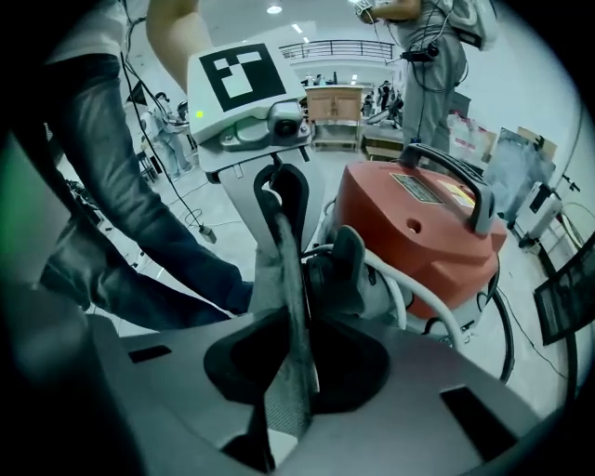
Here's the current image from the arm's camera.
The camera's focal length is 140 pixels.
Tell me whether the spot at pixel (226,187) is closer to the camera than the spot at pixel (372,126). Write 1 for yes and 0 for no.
1
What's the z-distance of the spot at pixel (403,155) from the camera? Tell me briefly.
15.6 centimeters, roughly.
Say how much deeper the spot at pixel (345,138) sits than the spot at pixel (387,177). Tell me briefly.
139.2 centimeters.
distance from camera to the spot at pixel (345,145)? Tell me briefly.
Close to 157.3 centimeters.
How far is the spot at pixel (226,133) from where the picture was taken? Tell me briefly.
Close to 9.2 centimeters.
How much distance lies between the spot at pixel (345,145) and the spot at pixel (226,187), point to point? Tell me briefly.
Straight line: 198.1 centimeters.
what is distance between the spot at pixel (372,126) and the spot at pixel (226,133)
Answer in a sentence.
My estimate is 264.7 centimeters.
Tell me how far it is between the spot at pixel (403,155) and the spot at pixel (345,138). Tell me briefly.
Just about 184.9 centimeters.
